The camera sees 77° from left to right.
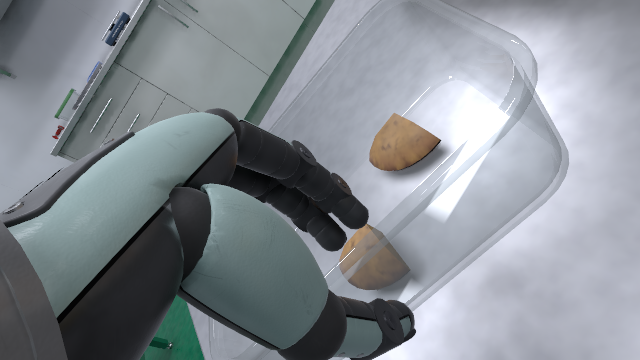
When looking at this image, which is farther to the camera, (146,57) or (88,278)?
(146,57)

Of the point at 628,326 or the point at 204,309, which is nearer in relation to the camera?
the point at 204,309

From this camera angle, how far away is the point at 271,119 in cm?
42.3

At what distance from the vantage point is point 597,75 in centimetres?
17.4

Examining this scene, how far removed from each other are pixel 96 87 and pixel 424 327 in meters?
2.21

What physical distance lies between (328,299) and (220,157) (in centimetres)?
4.3

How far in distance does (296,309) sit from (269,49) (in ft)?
7.98

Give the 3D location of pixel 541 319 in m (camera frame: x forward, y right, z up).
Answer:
(0.148, 0.081, -0.051)

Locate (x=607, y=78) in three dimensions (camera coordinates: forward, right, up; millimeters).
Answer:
(170, 121, 43)

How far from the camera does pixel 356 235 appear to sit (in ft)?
0.71

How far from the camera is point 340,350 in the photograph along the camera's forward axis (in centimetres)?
9.9

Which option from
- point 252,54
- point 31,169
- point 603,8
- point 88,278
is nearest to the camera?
point 88,278

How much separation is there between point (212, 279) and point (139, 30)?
7.523 ft

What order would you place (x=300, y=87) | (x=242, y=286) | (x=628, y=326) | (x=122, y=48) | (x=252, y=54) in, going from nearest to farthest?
1. (x=242, y=286)
2. (x=628, y=326)
3. (x=300, y=87)
4. (x=122, y=48)
5. (x=252, y=54)

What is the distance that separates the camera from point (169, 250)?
0.07 metres

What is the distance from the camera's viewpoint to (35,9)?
7.506 ft

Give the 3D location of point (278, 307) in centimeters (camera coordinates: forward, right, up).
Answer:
(8.2, -0.8, -2.6)

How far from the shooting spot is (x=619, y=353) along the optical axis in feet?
0.42

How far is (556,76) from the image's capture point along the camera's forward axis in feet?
0.62

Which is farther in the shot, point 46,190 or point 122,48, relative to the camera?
point 122,48

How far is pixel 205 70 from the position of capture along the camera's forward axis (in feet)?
7.34

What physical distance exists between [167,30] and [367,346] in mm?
2300

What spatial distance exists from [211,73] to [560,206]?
7.518 ft
